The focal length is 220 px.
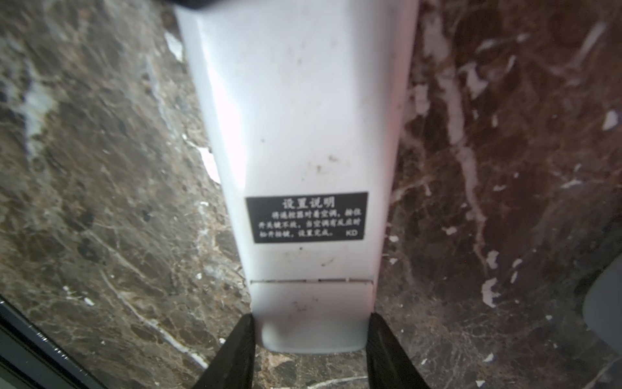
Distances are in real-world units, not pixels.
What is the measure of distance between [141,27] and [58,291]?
0.424 ft

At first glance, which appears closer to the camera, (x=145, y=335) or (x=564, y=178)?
(x=564, y=178)

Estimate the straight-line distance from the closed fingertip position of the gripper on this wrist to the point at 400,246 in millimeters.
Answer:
54

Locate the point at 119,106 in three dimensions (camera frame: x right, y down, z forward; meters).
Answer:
(-0.063, -0.030, 0.073)

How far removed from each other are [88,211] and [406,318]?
0.159 meters

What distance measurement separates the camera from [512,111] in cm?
7.4

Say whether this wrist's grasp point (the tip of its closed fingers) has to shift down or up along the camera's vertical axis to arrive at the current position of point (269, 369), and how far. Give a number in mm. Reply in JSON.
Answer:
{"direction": "down", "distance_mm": 52}

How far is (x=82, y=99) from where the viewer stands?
7.2 cm

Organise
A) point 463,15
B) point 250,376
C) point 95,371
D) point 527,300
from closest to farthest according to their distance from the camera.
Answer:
1. point 463,15
2. point 250,376
3. point 527,300
4. point 95,371

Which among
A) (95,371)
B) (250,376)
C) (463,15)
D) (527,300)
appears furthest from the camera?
(95,371)

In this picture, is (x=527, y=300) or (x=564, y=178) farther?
(x=527, y=300)

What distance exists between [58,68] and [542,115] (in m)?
0.158

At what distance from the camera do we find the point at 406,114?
0.074 m

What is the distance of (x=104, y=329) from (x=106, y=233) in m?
0.069

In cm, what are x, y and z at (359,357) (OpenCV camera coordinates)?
(3.2, 9.0, 13.6)

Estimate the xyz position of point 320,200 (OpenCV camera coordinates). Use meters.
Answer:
(0.004, 0.000, 0.065)

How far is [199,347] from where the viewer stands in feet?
0.433

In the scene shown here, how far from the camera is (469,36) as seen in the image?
0.065 meters

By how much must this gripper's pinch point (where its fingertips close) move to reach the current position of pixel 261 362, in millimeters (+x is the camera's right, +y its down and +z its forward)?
(-29, 44, 44)

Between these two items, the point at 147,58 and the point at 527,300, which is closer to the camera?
the point at 147,58

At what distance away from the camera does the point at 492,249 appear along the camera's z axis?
0.099 meters

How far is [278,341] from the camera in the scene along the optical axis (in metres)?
0.090

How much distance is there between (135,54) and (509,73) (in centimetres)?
11.6

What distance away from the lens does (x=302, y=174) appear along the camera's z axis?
6.1cm

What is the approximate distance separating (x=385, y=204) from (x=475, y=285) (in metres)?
0.082

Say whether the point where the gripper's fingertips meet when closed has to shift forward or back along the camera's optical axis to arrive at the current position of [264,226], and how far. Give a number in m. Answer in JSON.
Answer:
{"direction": "back", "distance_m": 0.025}

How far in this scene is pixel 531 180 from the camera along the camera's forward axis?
0.084m
